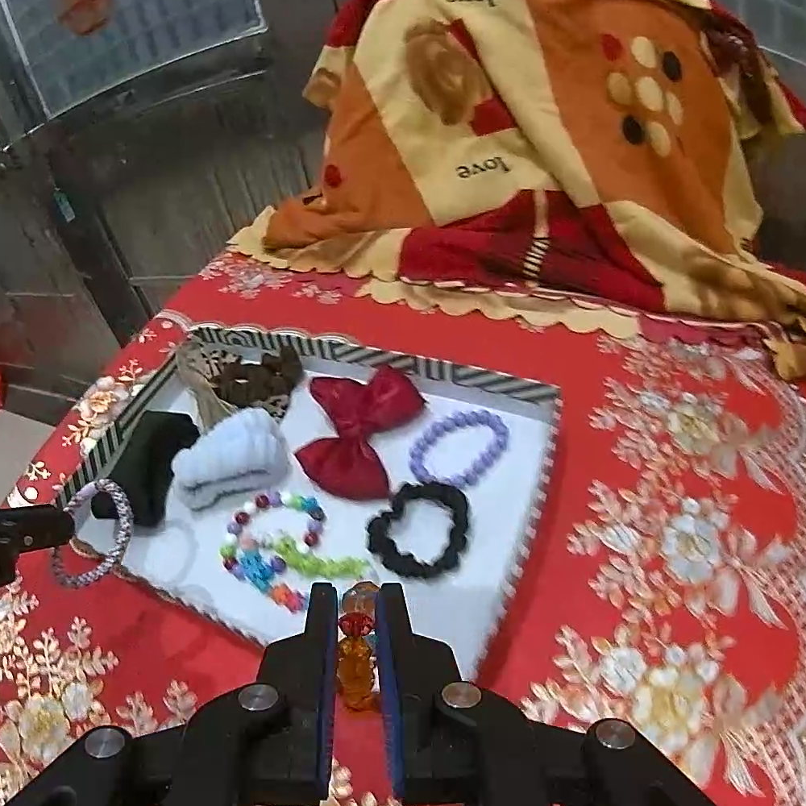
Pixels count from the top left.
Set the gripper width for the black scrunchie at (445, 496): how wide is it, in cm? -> 6.2 cm
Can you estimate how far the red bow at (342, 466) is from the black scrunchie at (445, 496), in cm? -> 7.4 cm
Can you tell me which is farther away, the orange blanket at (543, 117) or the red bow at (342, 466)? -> the orange blanket
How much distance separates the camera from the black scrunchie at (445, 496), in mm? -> 306 mm
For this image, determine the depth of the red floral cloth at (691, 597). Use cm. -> 24.6 cm
